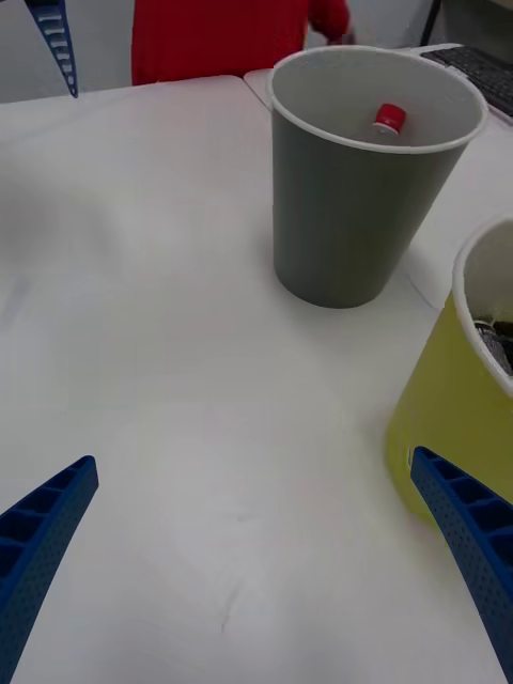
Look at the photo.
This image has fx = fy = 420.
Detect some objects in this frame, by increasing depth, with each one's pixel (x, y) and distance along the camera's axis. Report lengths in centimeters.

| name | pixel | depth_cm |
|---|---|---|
| yellow bucket | [456, 402] | 26.4 |
| gray bucket | [346, 210] | 39.3 |
| plastic bottle | [390, 119] | 46.1 |
| red chair | [173, 40] | 80.7 |
| black keyboard | [492, 76] | 90.1 |

